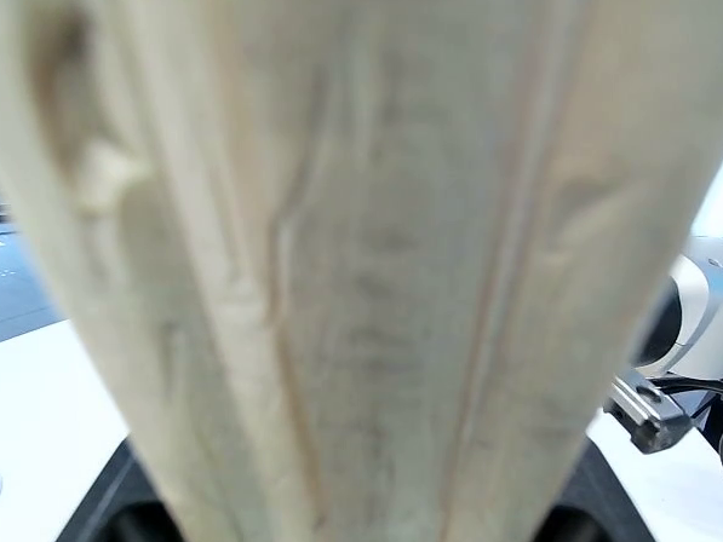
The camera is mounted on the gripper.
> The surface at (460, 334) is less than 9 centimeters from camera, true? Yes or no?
yes
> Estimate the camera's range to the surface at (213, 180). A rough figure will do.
~4 centimeters
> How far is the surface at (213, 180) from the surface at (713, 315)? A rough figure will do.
~18 centimeters
